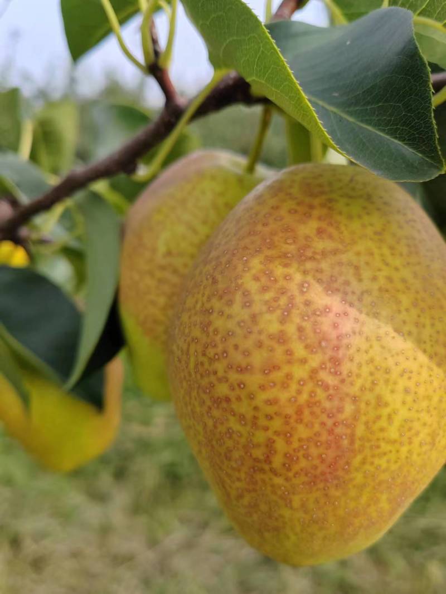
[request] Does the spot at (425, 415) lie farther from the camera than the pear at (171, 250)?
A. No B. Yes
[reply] A. No
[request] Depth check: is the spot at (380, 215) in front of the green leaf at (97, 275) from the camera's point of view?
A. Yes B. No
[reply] A. Yes
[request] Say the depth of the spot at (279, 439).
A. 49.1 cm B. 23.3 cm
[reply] B. 23.3 cm
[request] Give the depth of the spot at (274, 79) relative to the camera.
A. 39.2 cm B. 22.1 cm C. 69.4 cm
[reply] B. 22.1 cm
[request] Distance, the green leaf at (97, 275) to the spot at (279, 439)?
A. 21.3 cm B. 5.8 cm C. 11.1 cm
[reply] C. 11.1 cm
